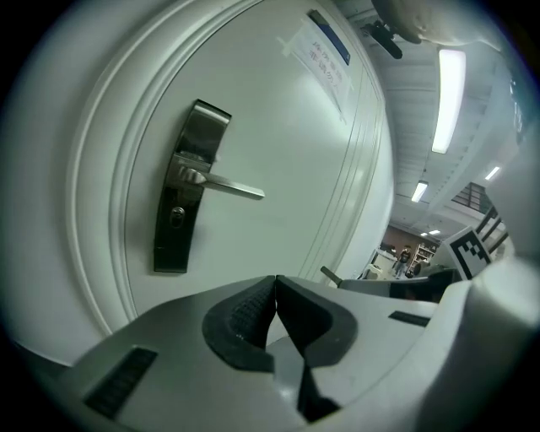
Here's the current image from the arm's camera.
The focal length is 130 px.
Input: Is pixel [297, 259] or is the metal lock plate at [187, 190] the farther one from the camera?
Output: pixel [297, 259]
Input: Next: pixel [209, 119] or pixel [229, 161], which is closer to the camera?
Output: pixel [209, 119]
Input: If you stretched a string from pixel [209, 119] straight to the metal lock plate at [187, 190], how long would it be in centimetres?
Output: 12.7
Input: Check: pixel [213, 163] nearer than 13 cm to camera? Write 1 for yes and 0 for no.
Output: 0
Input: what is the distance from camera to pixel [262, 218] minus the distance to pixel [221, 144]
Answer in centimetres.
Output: 10.7
